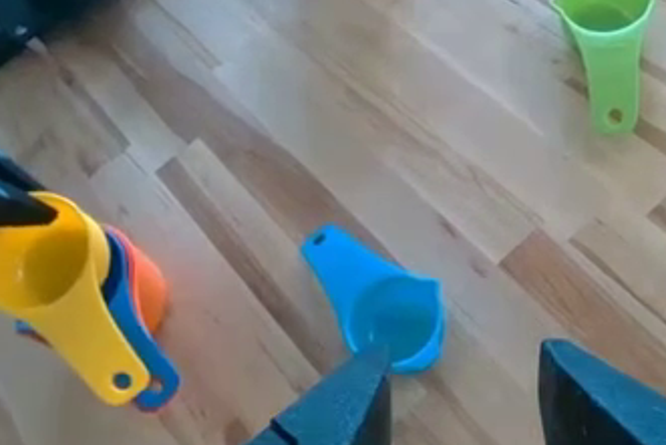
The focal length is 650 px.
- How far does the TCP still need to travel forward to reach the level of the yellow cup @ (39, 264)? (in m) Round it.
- Looks like 0.27 m.
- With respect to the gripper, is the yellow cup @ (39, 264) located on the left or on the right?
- Easy: left.
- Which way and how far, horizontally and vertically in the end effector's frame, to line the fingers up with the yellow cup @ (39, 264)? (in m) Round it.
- Shift 0.24 m left and 0.09 m down.
